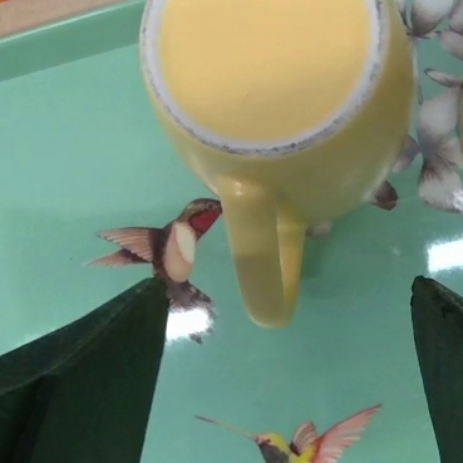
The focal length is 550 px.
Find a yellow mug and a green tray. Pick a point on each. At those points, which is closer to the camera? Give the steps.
Yellow mug: pixel (279, 69), depth ~ 11.9 cm
Green tray: pixel (28, 161), depth ~ 23.7 cm
Depths: 11.9 < 23.7
Closer: yellow mug
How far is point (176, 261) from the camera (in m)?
0.228
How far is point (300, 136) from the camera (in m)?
0.119
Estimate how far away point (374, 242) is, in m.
0.219
